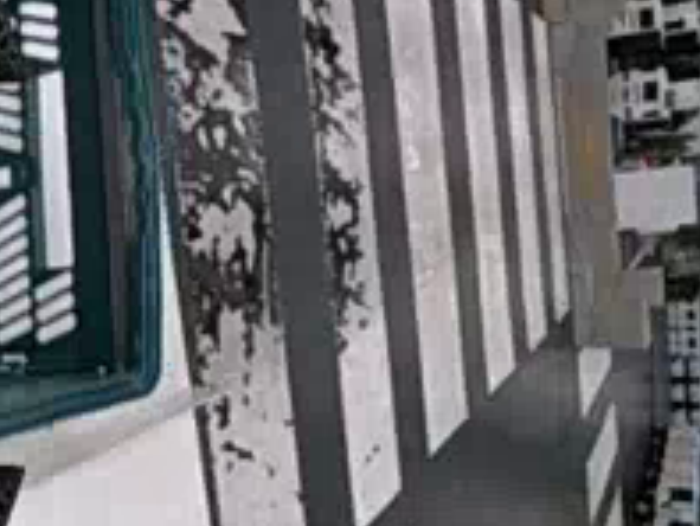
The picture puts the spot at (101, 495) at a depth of 1.6 feet.
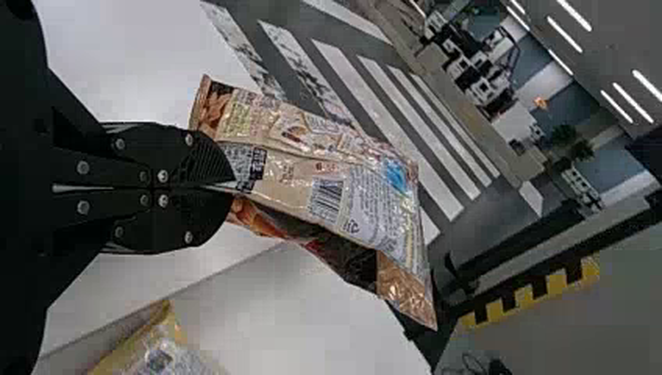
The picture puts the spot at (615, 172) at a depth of 36.8 feet.
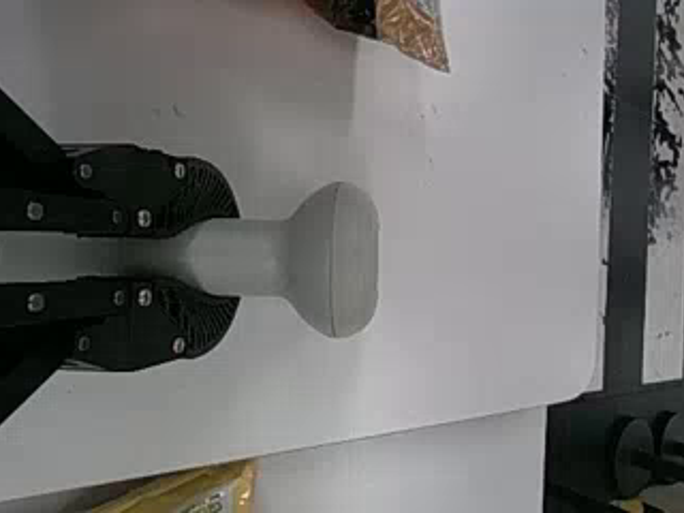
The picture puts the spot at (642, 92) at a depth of 6.3 feet.
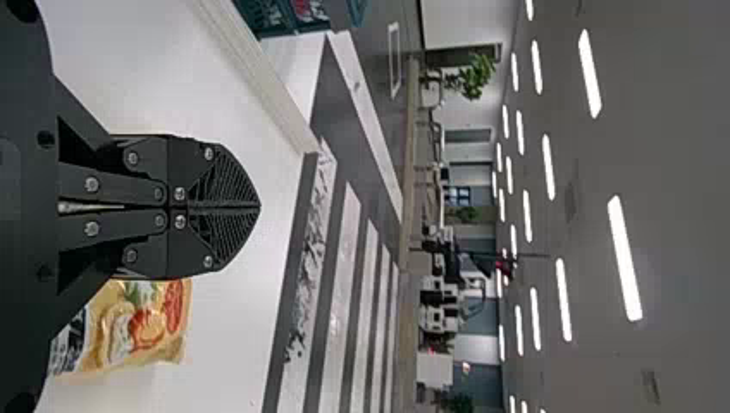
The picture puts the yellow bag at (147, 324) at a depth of 0.9 feet.
